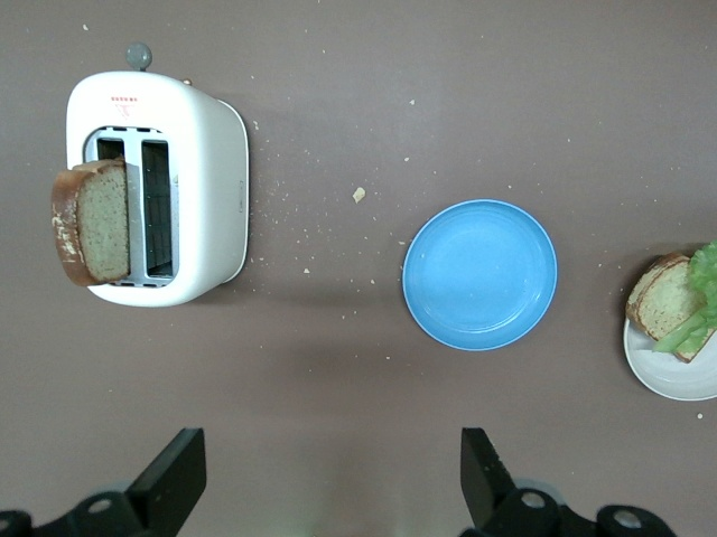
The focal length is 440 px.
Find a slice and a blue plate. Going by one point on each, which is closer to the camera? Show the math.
Slice: at (91, 226), depth ≈ 35.5 cm
Blue plate: at (482, 263), depth ≈ 57.0 cm
Comparison: 35.5 < 57.0
Closer: slice
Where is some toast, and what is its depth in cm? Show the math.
Location: (663, 299)
Opposite edges: (632, 321), (687, 276)
Apparent size = √((687 - 632)² + (321 - 276)²) = 71 px
Real size ≈ 8.5 cm
Depth = focal length × real size / apparent size = 440 × 8.5 / 71 = 52.7 cm
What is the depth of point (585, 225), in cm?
56.6
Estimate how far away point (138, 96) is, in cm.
38.5
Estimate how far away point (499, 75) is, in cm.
53.2
